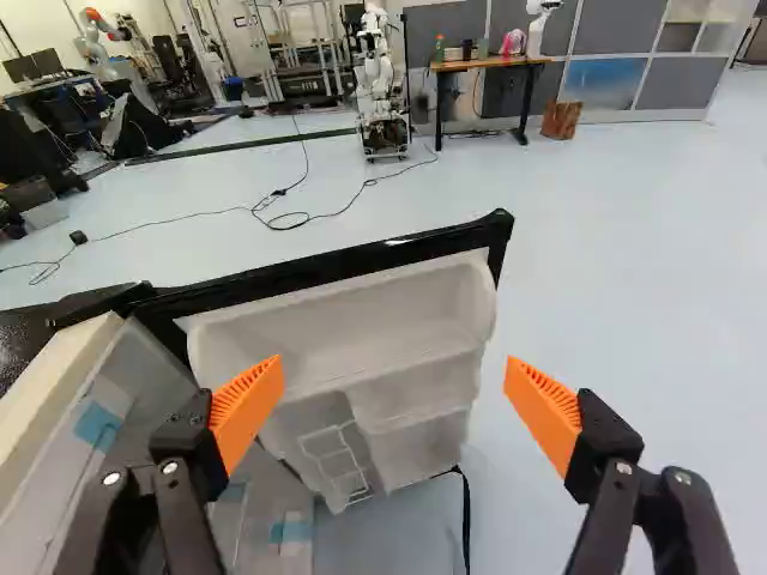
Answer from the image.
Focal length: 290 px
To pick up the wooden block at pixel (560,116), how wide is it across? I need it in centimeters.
Around 31.9 centimeters
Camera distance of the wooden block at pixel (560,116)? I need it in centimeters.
Around 283.3 centimeters
